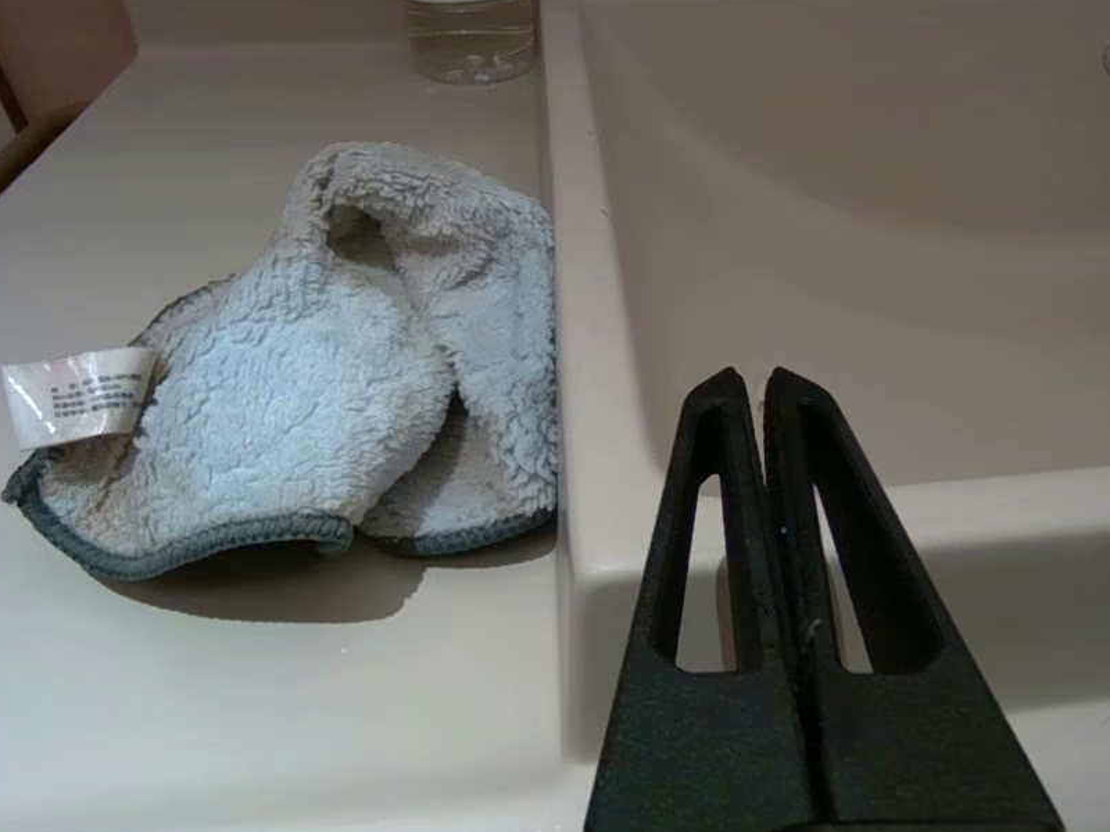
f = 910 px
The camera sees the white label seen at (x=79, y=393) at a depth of 20 cm.
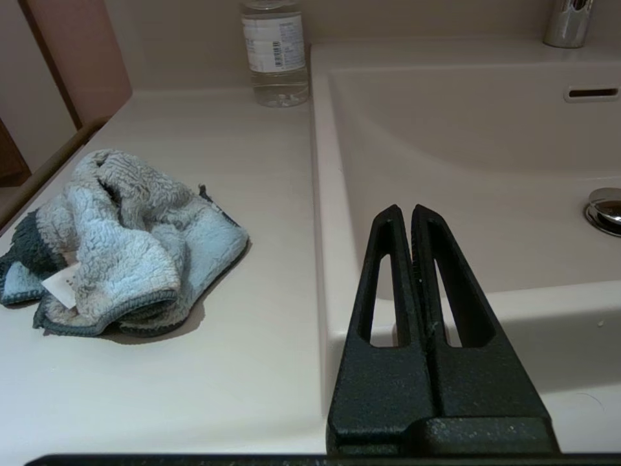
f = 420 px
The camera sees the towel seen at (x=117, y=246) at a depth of 21 cm.
